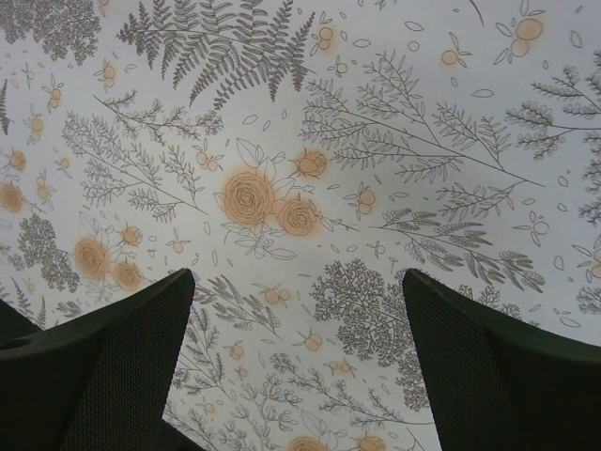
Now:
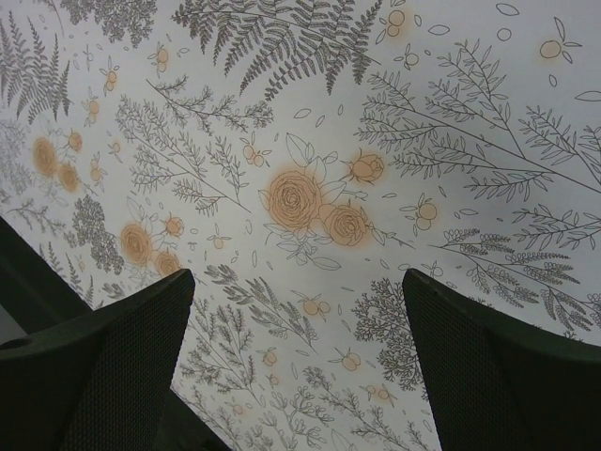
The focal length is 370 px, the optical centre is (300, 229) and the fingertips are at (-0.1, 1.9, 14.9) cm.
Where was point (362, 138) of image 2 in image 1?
[305, 138]
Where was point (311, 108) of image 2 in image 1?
[257, 114]
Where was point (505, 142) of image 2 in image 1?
[424, 133]
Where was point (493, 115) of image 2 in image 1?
[412, 111]
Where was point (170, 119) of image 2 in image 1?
[121, 132]
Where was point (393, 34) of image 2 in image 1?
[325, 47]
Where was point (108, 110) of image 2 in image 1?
[53, 127]
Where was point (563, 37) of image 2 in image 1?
[458, 47]
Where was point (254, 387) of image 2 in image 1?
[223, 383]
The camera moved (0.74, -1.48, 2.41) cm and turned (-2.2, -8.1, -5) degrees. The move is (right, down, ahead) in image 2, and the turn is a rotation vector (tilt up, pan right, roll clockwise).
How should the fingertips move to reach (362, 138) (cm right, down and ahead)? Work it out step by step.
Match in image 1: (305, 138)
Lens distortion: small
Corrected for the turn = (305, 138) rotated by (2.2, 8.1, 5) degrees = (367, 125)
Parallax in y = 125 − 138 = -13 px
Pixels from centre = 125 − 229 = -104 px
Depth = (focal length × move down − pixels from centre × move ahead) ÷ parallax = (370 × (-1.48) − (-104) × 2.41) ÷ (-13) = (-547.6 − (-250.64)) ÷ (-13) = -296.96 ÷ (-13) = 22.8 cm
Right of the camera = (x − centre x) × depth ÷ focal length = (362 − 300) × 22.8 ÷ 370 = 3.8 cm
Down from the camera = (y − centre y) × depth ÷ focal length = (138 − 229) × 22.8 ÷ 370 = -5.6 cm
Offset = (right, down, depth) − fingertips = (3.8, -5.6, 22.8) − (-0.1, 1.9, 14.9) = (3.9, -7.5, 7.9) cm
If I closed now, would that point be between the fingertips? no
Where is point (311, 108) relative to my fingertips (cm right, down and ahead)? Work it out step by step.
Match in image 1: (257, 114)
Lens distortion: small
Corrected for the turn = (257, 114) rotated by (2.2, 8.1, 5) degrees = (320, 98)
Parallax in y = 98 − 108 = -10 px
Pixels from centre = 98 − 229 = -131 px
Depth = (focal length × move down − pixels from centre × move ahead) ÷ parallax = (370 × (-1.48) − (-131) × 2.41) ÷ (-10) = (-547.6 − (-315.71)) ÷ (-10) = -231.89 ÷ (-10) = 23.2 cm
Right of the camera = (x − centre x) × depth ÷ focal length = (311 − 300) × 23.2 ÷ 370 = 0.7 cm
Down from the camera = (y − centre y) × depth ÷ focal length = (108 − 229) × 23.2 ÷ 370 = -7.6 cm
Offset = (right, down, depth) − fingertips = (0.7, -7.6, 23.2) − (-0.1, 1.9, 14.9) = (0.8, -9.5, 8.3) cm
If I closed now, would that point be between the fingertips? no
